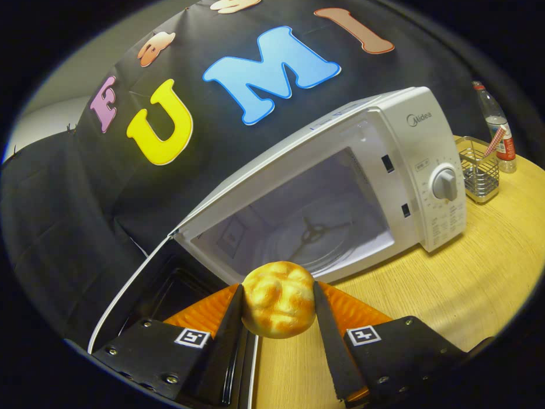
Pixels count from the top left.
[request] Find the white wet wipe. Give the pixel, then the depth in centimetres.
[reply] Not in frame
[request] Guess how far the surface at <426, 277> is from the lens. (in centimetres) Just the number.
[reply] 17.4
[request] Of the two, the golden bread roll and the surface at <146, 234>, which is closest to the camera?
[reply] golden bread roll
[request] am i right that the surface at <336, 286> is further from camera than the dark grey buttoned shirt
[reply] Not in frame
